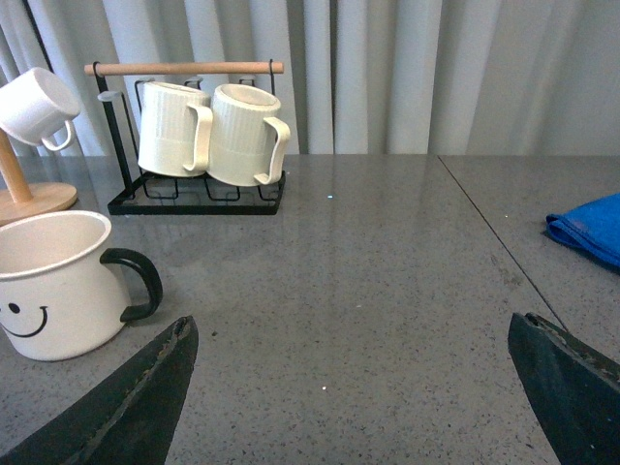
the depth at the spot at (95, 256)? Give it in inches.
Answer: ~10.9 in
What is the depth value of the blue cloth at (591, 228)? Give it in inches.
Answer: ~16.2 in
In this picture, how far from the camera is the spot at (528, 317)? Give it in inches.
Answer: ~3.7 in
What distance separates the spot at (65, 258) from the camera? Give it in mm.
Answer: ~326 mm
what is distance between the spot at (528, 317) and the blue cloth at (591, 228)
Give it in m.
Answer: ~0.406 m
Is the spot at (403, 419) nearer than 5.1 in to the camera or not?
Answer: nope
